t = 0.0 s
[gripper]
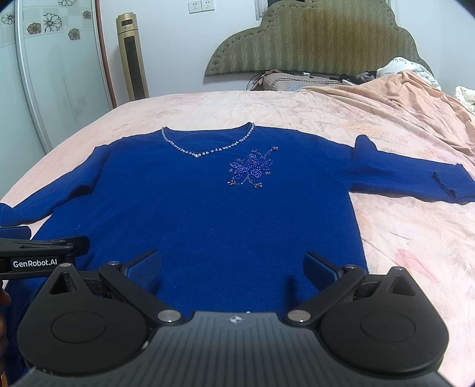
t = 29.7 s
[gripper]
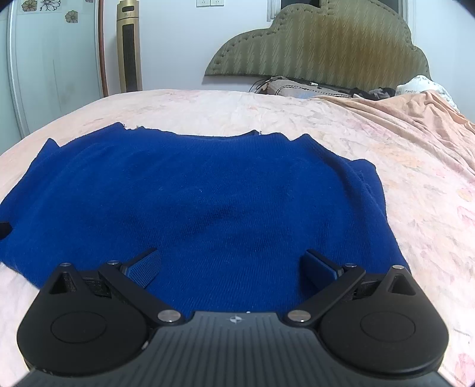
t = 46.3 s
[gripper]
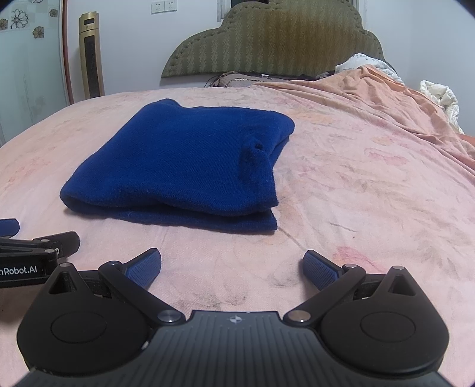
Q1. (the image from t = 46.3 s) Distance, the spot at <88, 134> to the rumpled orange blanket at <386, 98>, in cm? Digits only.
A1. 80.1

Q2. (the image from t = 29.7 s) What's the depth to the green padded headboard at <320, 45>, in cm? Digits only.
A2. 108.9

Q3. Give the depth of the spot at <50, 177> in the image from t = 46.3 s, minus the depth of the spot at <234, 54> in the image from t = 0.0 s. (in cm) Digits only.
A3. -103.3

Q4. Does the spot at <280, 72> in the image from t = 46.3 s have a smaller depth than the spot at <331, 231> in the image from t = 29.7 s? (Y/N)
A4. N

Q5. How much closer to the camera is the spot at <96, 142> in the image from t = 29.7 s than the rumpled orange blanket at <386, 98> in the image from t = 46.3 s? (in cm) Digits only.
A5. 24.6

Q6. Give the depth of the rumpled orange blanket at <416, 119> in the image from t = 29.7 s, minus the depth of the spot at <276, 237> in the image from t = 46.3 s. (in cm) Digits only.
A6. 30.0

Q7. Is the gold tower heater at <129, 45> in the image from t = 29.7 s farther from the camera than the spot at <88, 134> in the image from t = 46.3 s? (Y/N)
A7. Y

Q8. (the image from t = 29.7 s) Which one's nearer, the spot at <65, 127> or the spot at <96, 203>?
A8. spot at <96, 203>

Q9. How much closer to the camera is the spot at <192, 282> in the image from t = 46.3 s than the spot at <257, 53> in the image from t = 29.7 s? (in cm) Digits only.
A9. 102.1

